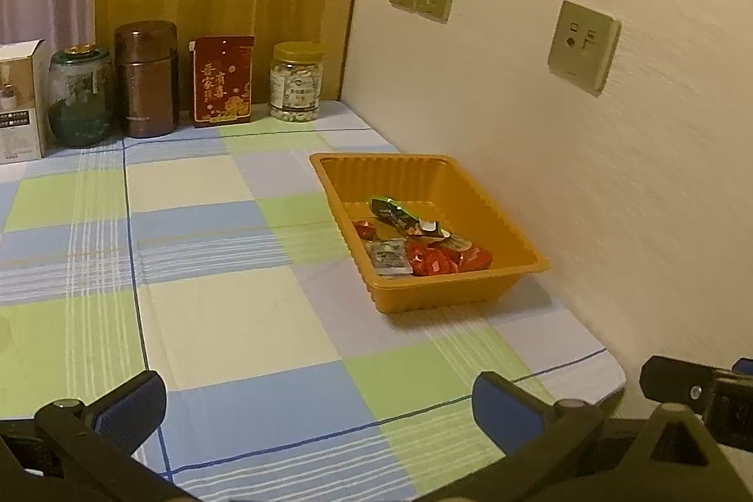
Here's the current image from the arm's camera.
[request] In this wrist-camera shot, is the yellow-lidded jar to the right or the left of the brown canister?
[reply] right
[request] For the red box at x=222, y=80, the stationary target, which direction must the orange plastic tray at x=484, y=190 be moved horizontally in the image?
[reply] left
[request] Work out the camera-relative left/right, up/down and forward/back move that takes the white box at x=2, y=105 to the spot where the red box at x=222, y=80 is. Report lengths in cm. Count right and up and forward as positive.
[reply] +33.4, +6.8, +17.3
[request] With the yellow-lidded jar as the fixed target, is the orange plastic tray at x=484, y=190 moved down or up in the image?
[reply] up
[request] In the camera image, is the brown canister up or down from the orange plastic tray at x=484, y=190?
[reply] up
